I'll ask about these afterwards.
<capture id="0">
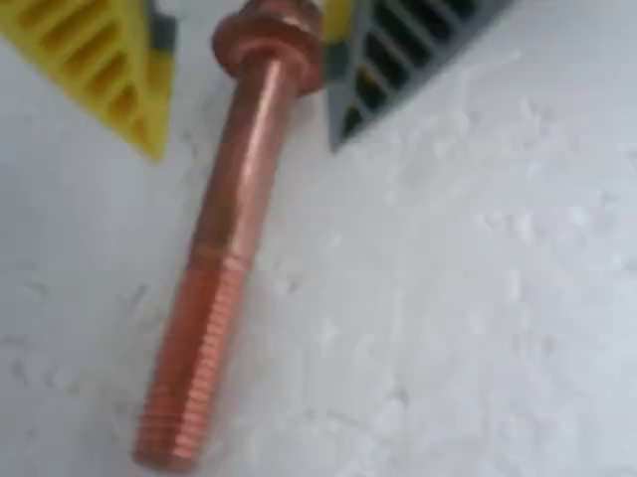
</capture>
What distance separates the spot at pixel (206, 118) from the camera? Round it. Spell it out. thirteen centimetres
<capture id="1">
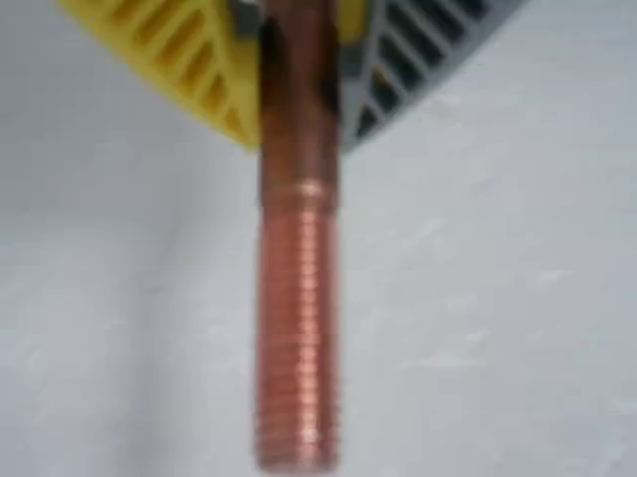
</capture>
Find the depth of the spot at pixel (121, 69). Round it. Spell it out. fourteen centimetres
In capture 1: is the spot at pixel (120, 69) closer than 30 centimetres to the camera yes
